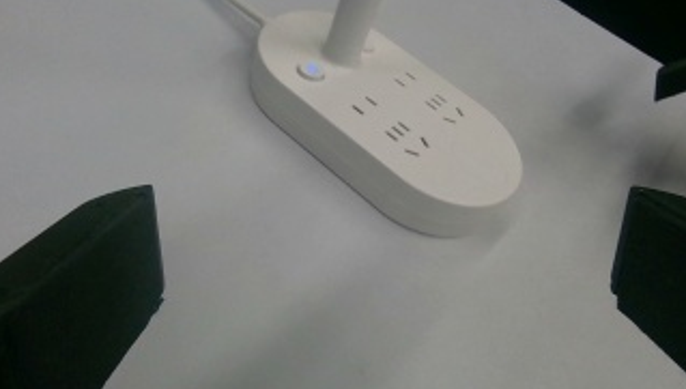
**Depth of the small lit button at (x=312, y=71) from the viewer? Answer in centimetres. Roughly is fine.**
26

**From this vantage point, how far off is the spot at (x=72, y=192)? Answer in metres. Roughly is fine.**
0.21

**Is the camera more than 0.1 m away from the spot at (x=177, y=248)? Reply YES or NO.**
YES

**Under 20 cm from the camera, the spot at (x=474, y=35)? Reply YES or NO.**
NO

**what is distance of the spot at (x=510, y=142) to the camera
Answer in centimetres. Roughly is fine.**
28

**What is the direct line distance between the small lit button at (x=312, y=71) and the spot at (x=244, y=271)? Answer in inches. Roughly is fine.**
5

